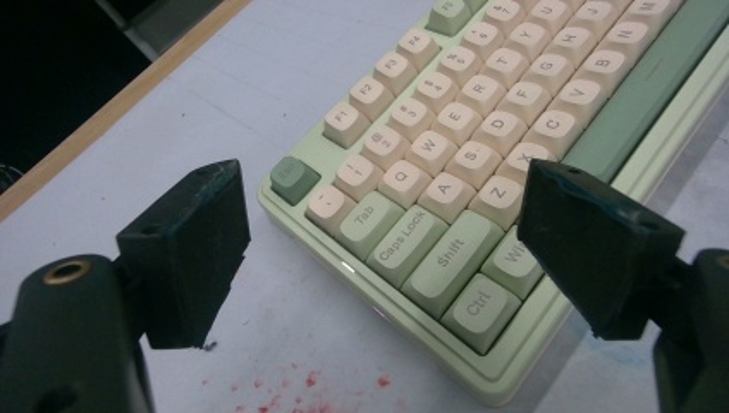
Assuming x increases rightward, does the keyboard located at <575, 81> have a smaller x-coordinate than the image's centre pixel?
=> no
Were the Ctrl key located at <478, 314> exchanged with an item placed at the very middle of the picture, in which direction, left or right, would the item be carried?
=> right
